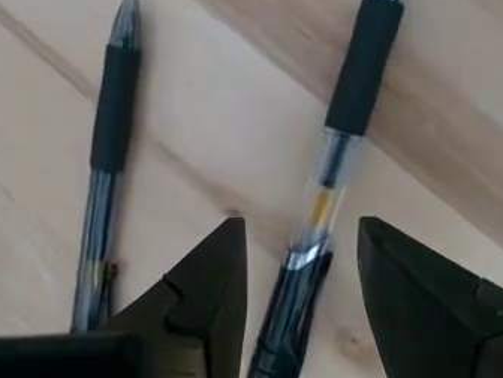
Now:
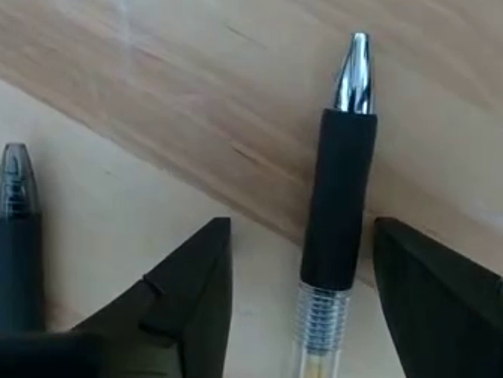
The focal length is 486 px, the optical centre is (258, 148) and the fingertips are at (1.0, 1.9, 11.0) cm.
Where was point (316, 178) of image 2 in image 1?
[348, 52]
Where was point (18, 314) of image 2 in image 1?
[113, 131]
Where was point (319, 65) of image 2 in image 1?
out of view
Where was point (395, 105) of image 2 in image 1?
[422, 4]
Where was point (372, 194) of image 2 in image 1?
[391, 71]
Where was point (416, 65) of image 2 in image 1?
out of view
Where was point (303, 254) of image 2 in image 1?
[328, 110]
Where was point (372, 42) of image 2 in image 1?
out of view
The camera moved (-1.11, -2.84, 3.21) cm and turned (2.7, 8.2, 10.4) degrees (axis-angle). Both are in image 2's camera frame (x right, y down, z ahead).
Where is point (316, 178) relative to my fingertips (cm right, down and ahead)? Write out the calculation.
Same point in image 1: (348, 52)
Lens distortion: small
Corrected for the turn = (348, 52) rotated by (-2.7, -8.2, -10.4) degrees = (261, 69)
Disparity in y = 69 - 178 = -109 px
Pixels from centre = 69 - 148 = -79 px
Depth = (focal length * move down - pixels from centre * move ahead) / disparity = (486 * (-2.84) - (-79) * 3.21) / (-109) = (-1380.24 - (-253.59)) / (-109) = -1126.65 / (-109) = 10.3 cm
Right of the camera = (x - centre x) * depth / focal length = (316 - 258) * 10.3 / 486 = 1.2 cm
Down from the camera = (y - centre y) * depth / focal length = (178 - 148) * 10.3 / 486 = 0.6 cm
Offset = (right, down, depth) - fingertips = (1.2, 0.6, 10.3) - (1.0, 1.9, 11.0) = (0.2, -1.3, -0.7) cm
Between the fingers? maybe
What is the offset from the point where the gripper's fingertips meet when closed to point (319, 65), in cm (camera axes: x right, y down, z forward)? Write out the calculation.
Same point in image 1: out of view, so can't triangulate
Estimated depth ≈ 10.1 cm
Right of the camera = (x - centre x) * depth / focal length = (319 - 258) * 10.1 / 486 = 1.3 cm
Down from the camera = (y - centre y) * depth / focal length = (65 - 148) * 10.1 / 486 = -1.7 cm
Offset = (right, down, depth) - fingertips = (1.3, -1.7, 10.1) - (1.0, 1.9, 11.0) = (0.3, -3.6, -0.9) cm
Between the fingers? no
